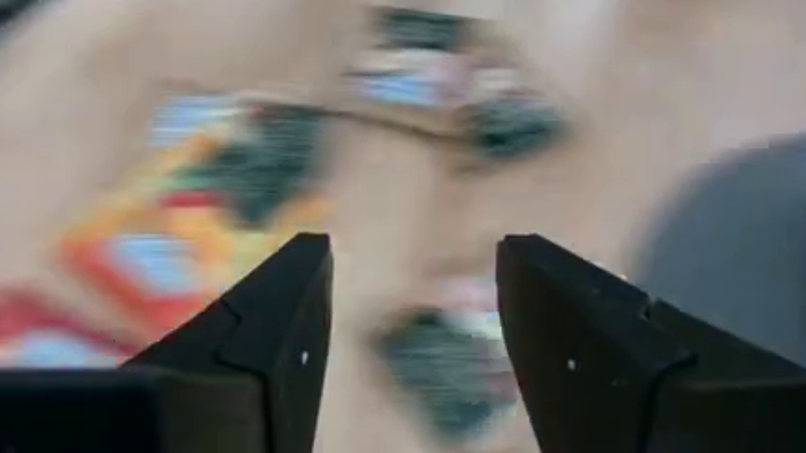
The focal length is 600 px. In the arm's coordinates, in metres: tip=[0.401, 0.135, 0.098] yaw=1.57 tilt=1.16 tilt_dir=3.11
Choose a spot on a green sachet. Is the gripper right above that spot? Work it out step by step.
Green sachet: pixel (437, 77)
Where the gripper would land: (365, 452)
Offset right in the picture ≈ 0.036 m
Offset up in the picture ≈ 0.170 m
Picture right, in the arm's axes = (cos(yaw), sin(yaw)) = (cos(1.57), sin(1.57)) = (0.001, 1.000)
Picture up, in the arm's axes = (-sin(yaw), cos(yaw)) = (-1.000, 0.001)
Move = offset right × picture right + offset up × picture up = 0.036 × (0.001, 1.000) + 0.170 × (-1.000, 0.001) = (-0.170, 0.036) m
Goal = tip + move = (0.401, 0.135) + (-0.170, 0.036) = (0.231, 0.171) m
Length of the move = √((-0.170)² + 0.036²) = 0.174 m
Lined up (within 0.02 m)? 0.174 ≥ 0.02, so no
